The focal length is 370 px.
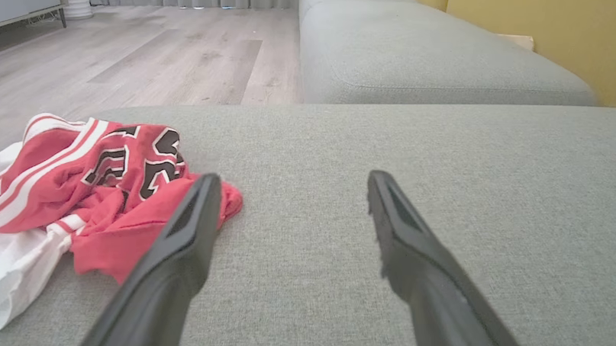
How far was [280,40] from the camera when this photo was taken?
2.482m

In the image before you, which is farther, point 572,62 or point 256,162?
point 572,62

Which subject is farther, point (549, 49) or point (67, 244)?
point (549, 49)

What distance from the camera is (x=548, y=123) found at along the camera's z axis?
461 millimetres

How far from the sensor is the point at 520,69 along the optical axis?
771 millimetres

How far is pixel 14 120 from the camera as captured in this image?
127.5 cm

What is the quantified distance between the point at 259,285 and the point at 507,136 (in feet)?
1.079

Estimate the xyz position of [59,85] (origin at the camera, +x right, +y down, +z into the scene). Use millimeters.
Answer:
(-1111, -390, 1586)

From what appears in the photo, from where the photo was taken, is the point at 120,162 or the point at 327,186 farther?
the point at 327,186

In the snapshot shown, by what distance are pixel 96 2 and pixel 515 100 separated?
4113mm

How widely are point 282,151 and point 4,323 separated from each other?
25.2cm

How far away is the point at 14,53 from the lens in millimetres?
1993

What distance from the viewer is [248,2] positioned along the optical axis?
3.624 meters

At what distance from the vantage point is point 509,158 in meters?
0.375

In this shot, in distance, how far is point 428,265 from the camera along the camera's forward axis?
0.075m

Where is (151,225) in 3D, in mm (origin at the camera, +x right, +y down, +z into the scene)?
(-97, 32, 229)

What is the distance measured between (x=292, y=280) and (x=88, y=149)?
7.52 inches
